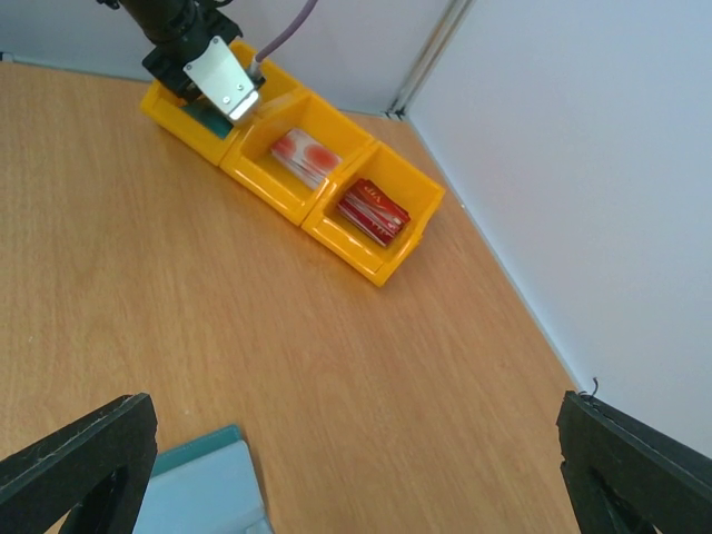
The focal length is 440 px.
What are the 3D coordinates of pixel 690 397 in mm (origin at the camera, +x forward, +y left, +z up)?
(512, -399, -159)

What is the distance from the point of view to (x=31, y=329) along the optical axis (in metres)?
0.350

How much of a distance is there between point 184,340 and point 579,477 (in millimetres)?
371

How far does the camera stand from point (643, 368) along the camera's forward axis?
0.552 meters

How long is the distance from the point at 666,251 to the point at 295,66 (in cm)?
61.3

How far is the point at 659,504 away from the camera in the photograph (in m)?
0.065

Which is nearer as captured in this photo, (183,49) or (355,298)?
(183,49)

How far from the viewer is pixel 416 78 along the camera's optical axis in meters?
0.840

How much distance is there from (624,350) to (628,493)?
592 mm

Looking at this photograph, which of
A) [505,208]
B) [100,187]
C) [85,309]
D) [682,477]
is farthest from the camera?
[505,208]

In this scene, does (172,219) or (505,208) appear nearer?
(172,219)

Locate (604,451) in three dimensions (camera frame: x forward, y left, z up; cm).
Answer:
(7.8, -4.5, -3.4)

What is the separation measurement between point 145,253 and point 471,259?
45.1 cm

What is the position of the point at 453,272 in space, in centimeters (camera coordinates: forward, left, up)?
(62.8, -14.4, -1.2)

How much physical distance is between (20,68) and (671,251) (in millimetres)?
800

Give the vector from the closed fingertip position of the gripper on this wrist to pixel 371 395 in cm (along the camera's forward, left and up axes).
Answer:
(35.4, -1.8, -10.1)

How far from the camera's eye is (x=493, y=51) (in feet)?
2.312

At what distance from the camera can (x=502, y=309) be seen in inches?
24.64

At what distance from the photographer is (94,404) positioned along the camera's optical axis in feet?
1.108

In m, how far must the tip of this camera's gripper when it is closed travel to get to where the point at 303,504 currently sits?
0.314

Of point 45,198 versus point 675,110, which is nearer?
point 45,198

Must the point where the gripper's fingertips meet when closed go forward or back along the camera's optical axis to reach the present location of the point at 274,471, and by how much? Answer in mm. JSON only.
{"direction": "forward", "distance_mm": 271}

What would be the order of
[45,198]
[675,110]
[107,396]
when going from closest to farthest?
[107,396] → [45,198] → [675,110]

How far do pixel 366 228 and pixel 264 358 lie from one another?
23.4 centimetres

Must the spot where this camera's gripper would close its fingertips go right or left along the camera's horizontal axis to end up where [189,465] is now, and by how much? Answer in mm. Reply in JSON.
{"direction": "left", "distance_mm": 120}

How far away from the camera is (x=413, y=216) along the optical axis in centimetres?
61.7

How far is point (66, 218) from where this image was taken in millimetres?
420
